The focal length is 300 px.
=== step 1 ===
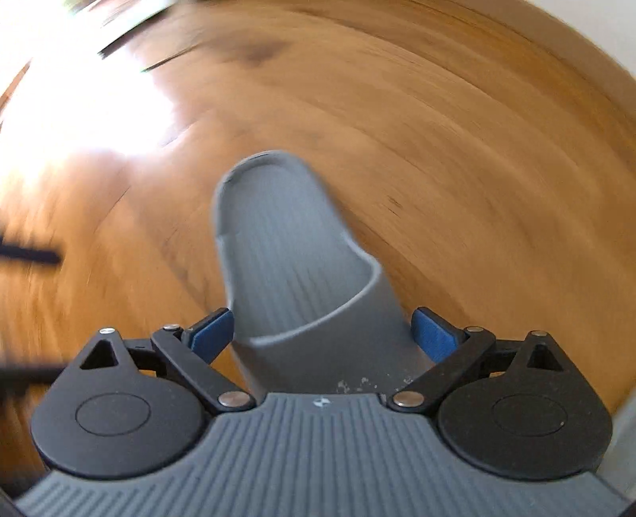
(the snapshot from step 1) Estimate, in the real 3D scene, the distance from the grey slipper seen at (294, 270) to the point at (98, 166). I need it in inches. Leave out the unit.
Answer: 12.4
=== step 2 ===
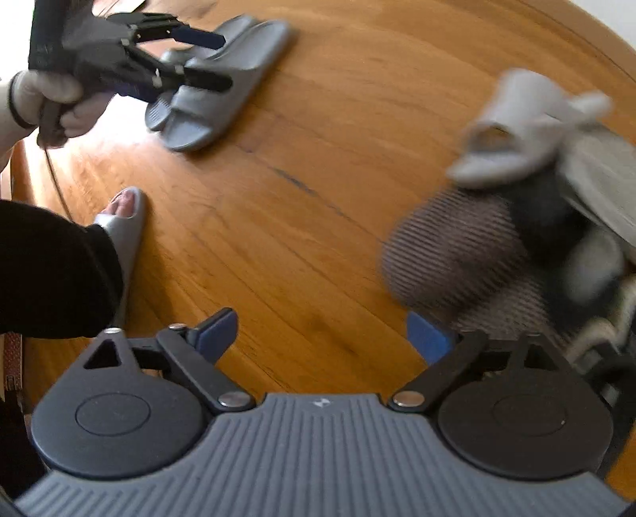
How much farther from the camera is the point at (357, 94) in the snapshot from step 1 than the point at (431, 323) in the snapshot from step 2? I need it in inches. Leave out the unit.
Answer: 5.2
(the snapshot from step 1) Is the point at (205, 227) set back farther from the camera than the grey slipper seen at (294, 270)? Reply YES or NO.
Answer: YES.
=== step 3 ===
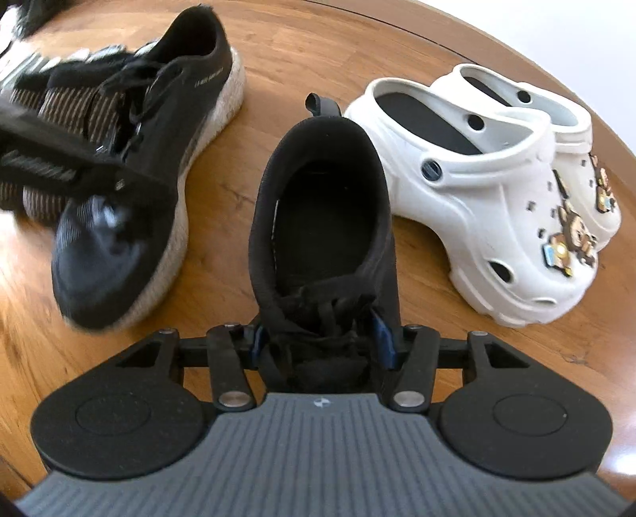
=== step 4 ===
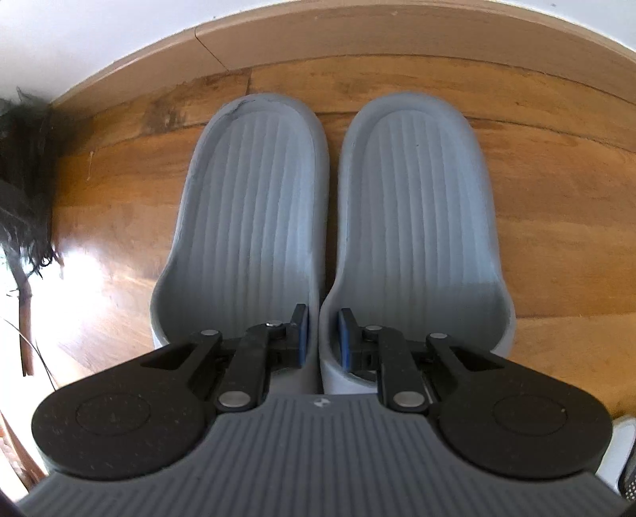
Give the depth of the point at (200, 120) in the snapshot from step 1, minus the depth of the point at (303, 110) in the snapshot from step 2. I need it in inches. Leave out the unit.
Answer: -2.9
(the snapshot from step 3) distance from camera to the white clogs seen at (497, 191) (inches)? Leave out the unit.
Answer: 6.1
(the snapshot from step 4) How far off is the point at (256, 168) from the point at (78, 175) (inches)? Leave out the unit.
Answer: 18.4
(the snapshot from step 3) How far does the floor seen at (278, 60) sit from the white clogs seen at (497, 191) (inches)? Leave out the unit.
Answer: 11.1
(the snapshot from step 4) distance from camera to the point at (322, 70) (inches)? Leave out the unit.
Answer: 10.6
